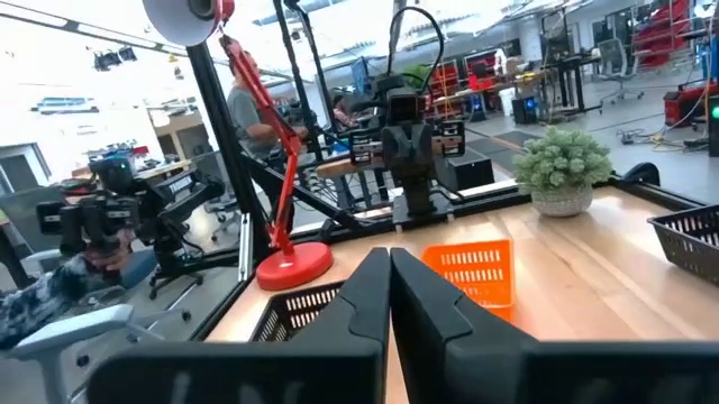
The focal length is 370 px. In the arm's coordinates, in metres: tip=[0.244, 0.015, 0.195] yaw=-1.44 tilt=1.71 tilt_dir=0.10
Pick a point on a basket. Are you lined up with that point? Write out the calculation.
Basket: at (475, 264)
Where the gripper would land if lowered vertically: below the picture
Error right in the picture ≈ 0.102 m
Error up in the picture ≈ 0.355 m
Picture right, in the arm's axes = (cos(yaw), sin(yaw)) = (cos(-1.44), sin(-1.44)) = (0.130, -0.991)
Picture up, in the arm's axes = (-sin(yaw), cos(yaw)) = (0.991, 0.130)
Move = error right * picture right + error up * picture up = 0.102 * (0.130, -0.991) + 0.355 * (0.991, 0.130) = (0.365, -0.055) m
Goal = tip + move = (0.244, 0.015) + (0.365, -0.055) = (0.609, -0.040) m
Length of the move = sqrt(0.365^2 + (-0.055)^2) = 0.369 m
Lined up (within 0.02 m)? 0.369 >= 0.02, so no
